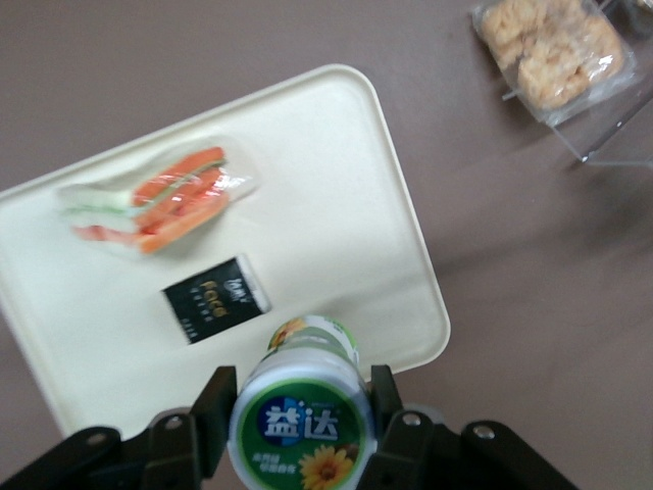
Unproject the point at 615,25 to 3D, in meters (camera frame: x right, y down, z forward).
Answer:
(0.222, -0.172, 0.304)

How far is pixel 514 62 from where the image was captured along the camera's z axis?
28.3cm

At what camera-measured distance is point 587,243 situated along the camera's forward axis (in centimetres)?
33.9

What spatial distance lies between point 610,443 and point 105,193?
48.0cm

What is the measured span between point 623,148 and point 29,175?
51.6 centimetres

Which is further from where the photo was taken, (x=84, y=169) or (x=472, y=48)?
(x=84, y=169)

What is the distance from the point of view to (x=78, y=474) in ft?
0.291

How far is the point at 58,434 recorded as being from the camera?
1.276ft

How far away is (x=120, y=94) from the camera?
1.098 ft

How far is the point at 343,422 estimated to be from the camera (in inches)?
5.22

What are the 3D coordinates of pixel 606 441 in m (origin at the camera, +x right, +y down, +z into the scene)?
(0.260, 0.185, 0.367)

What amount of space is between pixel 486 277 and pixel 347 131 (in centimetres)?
17.6

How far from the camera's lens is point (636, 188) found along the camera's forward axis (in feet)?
1.080

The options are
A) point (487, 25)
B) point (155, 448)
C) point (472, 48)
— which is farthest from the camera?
point (472, 48)

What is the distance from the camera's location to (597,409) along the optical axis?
0.363 meters

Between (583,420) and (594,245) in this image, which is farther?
(583,420)

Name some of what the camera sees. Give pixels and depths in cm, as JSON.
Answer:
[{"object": "green gum", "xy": [298, 413], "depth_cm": 13.3}, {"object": "black packet", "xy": [216, 298], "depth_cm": 32.9}, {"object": "wrapped sandwich", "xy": [158, 199], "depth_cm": 26.1}]

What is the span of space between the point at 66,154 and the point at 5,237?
99mm
